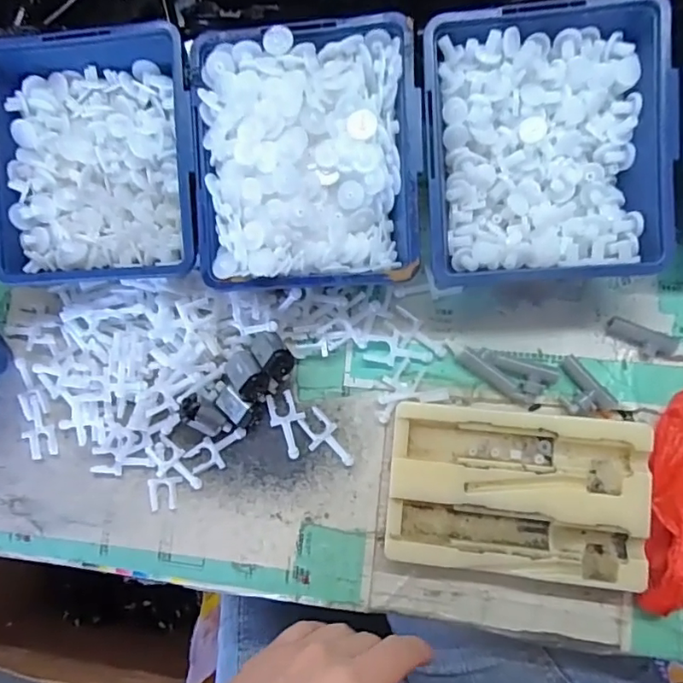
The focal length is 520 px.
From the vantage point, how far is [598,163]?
0.985 feet

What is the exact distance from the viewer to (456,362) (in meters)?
0.322

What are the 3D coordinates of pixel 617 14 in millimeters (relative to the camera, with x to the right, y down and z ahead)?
(144, -170, 287)

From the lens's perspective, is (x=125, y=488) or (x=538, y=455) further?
(x=125, y=488)

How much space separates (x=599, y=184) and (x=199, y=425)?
266mm

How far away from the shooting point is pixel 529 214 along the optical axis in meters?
0.302

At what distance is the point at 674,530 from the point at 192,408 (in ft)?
0.888

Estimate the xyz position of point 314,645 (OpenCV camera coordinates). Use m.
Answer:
(-0.012, 0.141, 0.237)

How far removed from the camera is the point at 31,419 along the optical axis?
1.100 ft

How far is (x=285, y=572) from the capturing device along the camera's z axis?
1.023 ft

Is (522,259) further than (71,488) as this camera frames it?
No

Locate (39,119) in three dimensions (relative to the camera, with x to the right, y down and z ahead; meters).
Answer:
(-0.183, -0.134, 0.319)

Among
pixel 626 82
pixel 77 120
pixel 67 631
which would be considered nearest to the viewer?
pixel 626 82

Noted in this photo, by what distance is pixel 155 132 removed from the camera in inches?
12.86

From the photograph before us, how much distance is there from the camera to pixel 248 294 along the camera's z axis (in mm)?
316

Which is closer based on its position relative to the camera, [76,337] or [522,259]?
[522,259]

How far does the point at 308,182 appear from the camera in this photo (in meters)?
0.294

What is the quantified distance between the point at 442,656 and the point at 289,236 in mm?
291

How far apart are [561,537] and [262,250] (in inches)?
8.98

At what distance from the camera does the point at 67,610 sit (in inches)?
28.67

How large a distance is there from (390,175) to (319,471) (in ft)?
0.583

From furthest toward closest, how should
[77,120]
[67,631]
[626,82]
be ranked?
[67,631] → [77,120] → [626,82]

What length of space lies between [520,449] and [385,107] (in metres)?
0.204
